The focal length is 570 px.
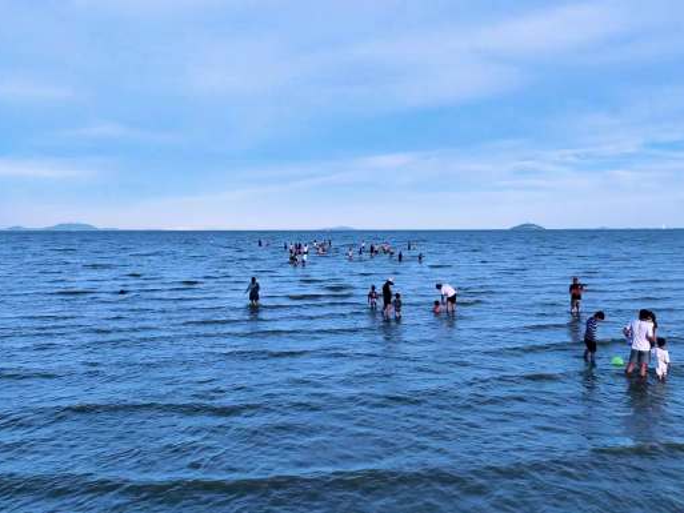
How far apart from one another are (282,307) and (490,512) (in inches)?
925

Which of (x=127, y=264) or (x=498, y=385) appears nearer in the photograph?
(x=498, y=385)

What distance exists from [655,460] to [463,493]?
394cm

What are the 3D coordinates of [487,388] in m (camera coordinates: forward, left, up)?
(14.88, -3.84, -3.49)

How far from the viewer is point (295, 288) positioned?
134 feet

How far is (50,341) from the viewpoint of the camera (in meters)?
22.0

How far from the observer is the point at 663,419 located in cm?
1229

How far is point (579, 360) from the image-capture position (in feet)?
58.6

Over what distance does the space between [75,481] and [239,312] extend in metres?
19.4

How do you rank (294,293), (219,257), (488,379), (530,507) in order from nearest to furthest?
(530,507) < (488,379) < (294,293) < (219,257)

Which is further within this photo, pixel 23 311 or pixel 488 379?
pixel 23 311

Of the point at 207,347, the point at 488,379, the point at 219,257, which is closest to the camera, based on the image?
the point at 488,379

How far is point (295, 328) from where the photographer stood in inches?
975

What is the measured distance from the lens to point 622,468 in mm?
9996

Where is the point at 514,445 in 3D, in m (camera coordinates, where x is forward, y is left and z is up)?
(11.08, -3.39, -3.73)

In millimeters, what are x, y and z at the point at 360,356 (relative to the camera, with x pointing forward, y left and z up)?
(18973, -631, -3348)

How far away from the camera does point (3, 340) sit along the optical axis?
2222 centimetres

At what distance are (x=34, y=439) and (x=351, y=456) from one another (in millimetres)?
6728

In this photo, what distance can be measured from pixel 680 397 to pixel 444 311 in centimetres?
1486

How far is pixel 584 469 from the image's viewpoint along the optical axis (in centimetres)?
993

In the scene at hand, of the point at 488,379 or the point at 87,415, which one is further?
the point at 488,379

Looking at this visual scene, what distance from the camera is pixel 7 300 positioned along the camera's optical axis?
34.0 m

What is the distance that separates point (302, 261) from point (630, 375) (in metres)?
50.7
